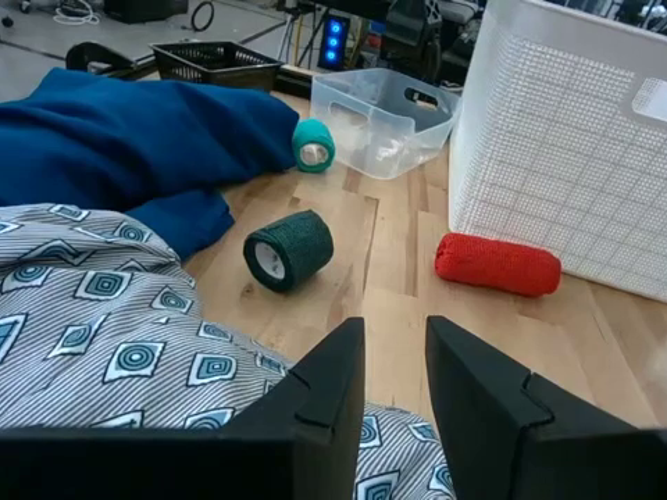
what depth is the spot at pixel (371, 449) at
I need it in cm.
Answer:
15.4
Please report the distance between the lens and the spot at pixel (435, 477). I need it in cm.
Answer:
14.6
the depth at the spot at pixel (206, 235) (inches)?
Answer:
14.0
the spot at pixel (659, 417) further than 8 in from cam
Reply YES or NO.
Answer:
YES.
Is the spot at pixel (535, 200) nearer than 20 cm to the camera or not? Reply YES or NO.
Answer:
NO.
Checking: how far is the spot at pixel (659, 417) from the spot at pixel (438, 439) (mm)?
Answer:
237
